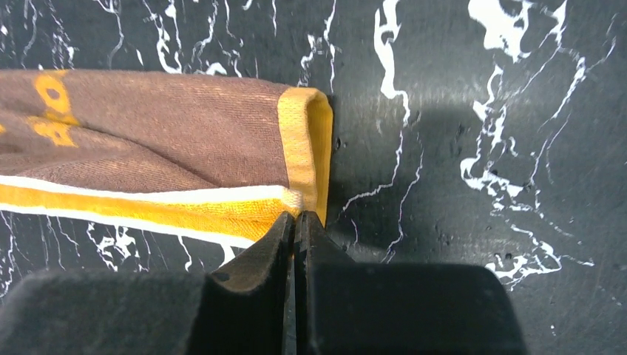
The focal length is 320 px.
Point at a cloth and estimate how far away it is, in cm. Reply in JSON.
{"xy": [179, 151], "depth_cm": 21.5}
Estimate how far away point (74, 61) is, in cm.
24.0
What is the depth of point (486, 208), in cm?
16.4
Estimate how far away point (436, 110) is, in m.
0.165
